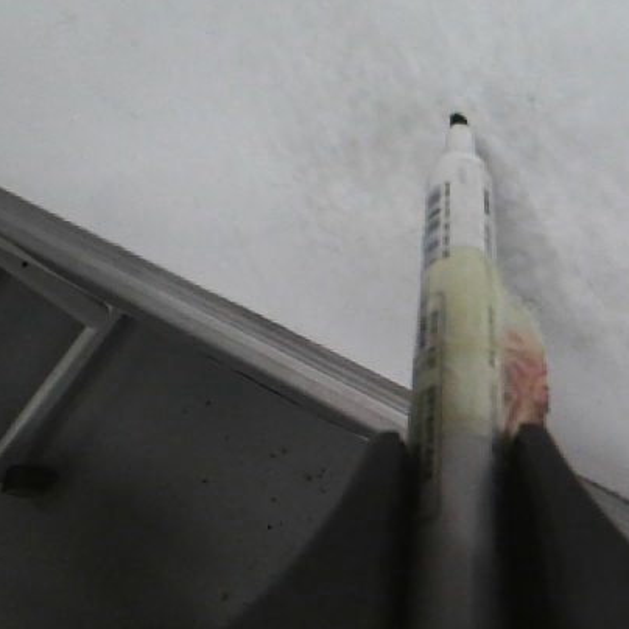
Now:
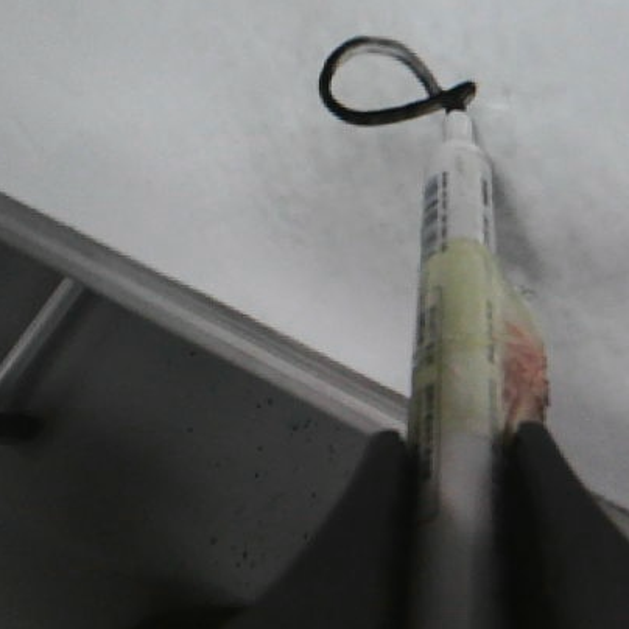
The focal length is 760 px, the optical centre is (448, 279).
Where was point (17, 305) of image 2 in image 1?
[39, 357]
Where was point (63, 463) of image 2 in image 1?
[75, 515]
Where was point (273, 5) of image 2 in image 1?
[321, 29]
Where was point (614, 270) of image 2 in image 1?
out of view
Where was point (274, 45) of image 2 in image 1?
[320, 65]
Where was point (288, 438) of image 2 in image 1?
[301, 492]
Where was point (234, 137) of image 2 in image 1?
[279, 151]
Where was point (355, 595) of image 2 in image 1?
on the gripper
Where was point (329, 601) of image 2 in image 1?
on the gripper
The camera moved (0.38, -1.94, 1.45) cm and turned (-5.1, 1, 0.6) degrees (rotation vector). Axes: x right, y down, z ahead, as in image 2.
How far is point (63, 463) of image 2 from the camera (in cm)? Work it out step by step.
Same point in image 1: (75, 515)
Lens distortion: small
With the camera's turn undone = (75, 515) rotated by (5.1, -1, -0.6) degrees = (70, 448)
Shift in y = 448 − 463 = -15 px
Pixels from centre = 448 − 279 = 169 px
Depth = (focal length × move down − pixels from centre × move ahead) ÷ shift = (760 × (-1.94) − 169 × 1.45) ÷ (-15) = (-1474.4 − 245.05) ÷ (-15) = -1719.45 ÷ (-15) = 114.6 cm
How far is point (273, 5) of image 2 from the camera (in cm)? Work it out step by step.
Same point in image 1: (321, 29)
Lens distortion: small
With the camera's turn undone = (321, 29) rotated by (5.1, -1, -0.6) degrees = (300, -48)
Shift in y = -48 − 5 = -53 px
Pixels from centre = -48 − 279 = -327 px
Depth = (focal length × move down − pixels from centre × move ahead) ÷ shift = (760 × (-1.94) − (-327) × 1.45) ÷ (-53) = (-1474.4 − (-474.15)) ÷ (-53) = -1000.25 ÷ (-53) = 18.9 cm
